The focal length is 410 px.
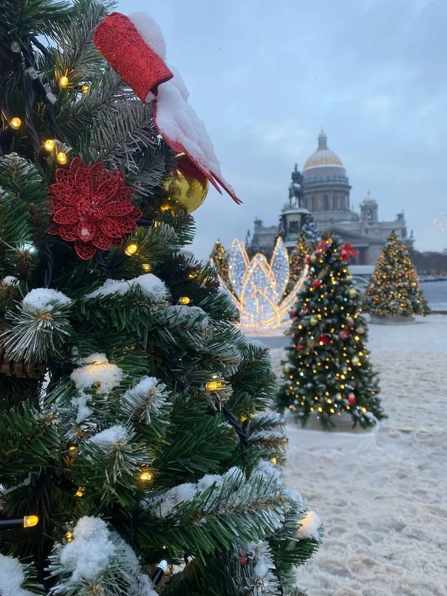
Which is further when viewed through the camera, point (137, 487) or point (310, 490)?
point (310, 490)

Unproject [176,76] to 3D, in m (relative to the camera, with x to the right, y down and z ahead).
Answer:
(-0.14, -0.65, 1.19)

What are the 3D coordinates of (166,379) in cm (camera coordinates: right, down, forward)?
(-15, 21, 108)

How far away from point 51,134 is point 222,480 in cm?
99

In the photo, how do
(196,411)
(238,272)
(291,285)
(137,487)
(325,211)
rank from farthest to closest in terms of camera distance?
(325,211), (291,285), (238,272), (196,411), (137,487)

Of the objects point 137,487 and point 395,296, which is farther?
point 395,296

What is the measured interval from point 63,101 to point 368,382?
14.7ft

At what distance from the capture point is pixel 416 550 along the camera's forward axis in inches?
109

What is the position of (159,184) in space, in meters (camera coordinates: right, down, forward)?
(-0.19, -0.34, 1.22)

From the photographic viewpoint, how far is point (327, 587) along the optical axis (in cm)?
243

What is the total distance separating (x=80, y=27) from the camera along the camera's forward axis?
3.74ft

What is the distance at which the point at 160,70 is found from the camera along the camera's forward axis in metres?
1.02

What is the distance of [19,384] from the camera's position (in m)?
0.94

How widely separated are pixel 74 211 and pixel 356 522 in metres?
3.19

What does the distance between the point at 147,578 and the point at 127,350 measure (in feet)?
1.49

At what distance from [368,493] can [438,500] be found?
544mm

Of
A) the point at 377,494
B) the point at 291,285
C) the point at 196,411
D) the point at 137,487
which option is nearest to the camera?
the point at 137,487

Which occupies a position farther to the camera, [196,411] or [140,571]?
[196,411]

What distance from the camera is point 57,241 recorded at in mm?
1023

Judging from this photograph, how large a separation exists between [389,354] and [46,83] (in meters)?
9.90

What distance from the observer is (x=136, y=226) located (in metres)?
1.06

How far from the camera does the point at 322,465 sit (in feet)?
13.3

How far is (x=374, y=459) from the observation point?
4.16 metres
